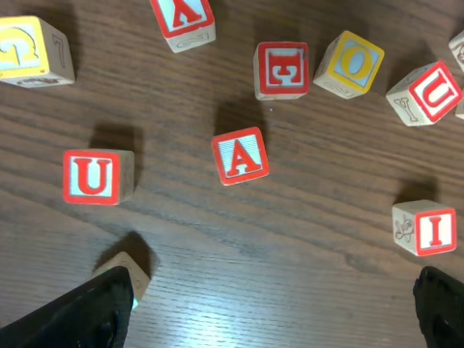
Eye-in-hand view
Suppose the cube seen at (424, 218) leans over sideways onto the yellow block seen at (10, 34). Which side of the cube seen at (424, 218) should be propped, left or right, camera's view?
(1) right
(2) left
2
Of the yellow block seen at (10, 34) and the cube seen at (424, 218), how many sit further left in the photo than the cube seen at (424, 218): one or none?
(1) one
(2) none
1
